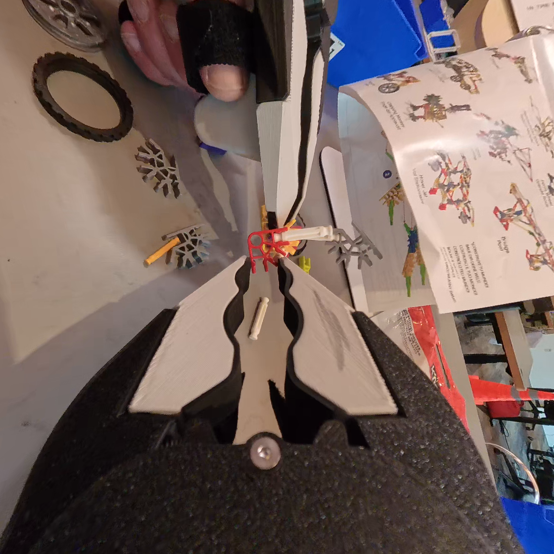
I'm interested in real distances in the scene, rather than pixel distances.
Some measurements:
**what is distance between the point at 352,196 and the point at 23,339
Round it.**
24 centimeters

**distance camera the point at 352,196
Round it.**
23 centimeters

**How much more remote from the camera is the point at 348,218 than the point at 233,221? Round it.**
12 centimeters

**camera-to-point at 502,159 minus camera-to-point at 23,339? Round it.**
6 centimeters

**How much distance separates the camera from the point at 463,141? Round it.**
16 centimeters

**What's the range from the camera to the point at 209,361? Round it.**
7 centimeters

**Roughly how far is the point at 463,141 from the point at 233,221 in the actual scene? Round it.**
15 centimeters

